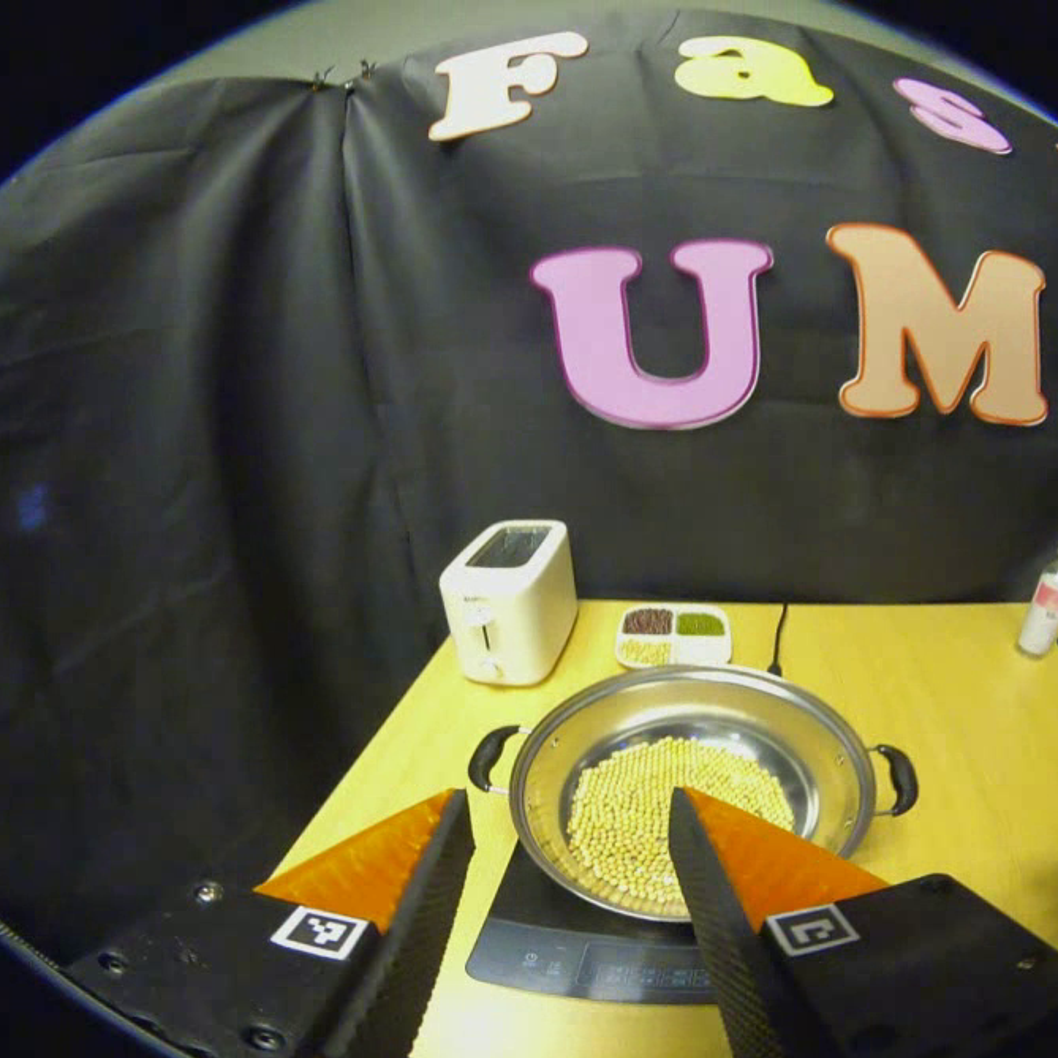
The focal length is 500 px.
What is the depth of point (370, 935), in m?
0.064
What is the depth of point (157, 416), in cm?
44.5
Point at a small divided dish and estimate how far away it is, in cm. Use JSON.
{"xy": [668, 634], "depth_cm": 68.3}
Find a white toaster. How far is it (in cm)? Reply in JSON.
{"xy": [506, 582], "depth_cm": 57.4}
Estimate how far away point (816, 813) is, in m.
0.329
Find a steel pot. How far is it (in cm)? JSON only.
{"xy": [737, 709], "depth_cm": 40.8}
